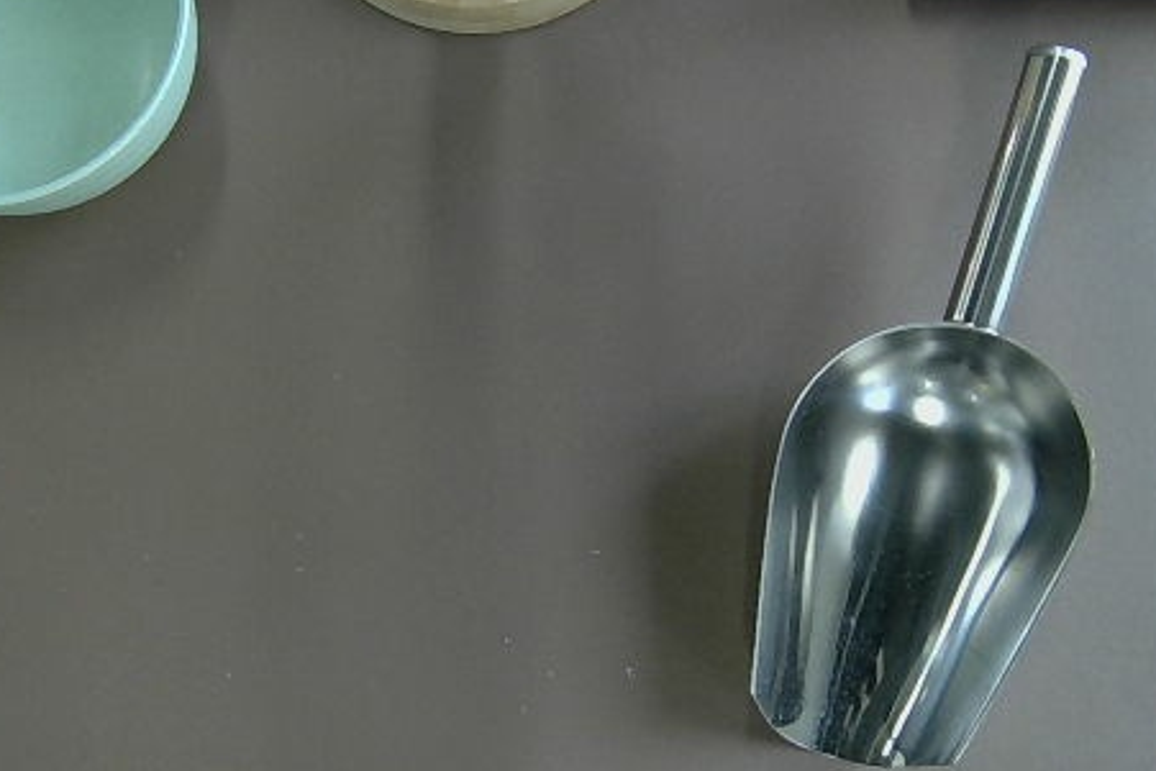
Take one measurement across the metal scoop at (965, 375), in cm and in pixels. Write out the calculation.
Actual size ≈ 23.6 cm
Endpoints: (839, 755), (1073, 53)
Size in pixels = √((1073 - 839)² + (755 - 53)²) = 740 px
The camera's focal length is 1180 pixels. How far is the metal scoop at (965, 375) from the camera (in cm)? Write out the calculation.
Depth = focal length · actual size / size in pixels = 1180 · 23.6 / 740 = 37.6 cm
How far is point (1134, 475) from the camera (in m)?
0.409
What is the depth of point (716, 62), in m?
0.441
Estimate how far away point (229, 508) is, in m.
0.426
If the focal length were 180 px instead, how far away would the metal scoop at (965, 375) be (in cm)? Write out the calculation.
Depth = focal length · actual size / size in pixels = 180 · 23.6 / 740 = 5.7 cm
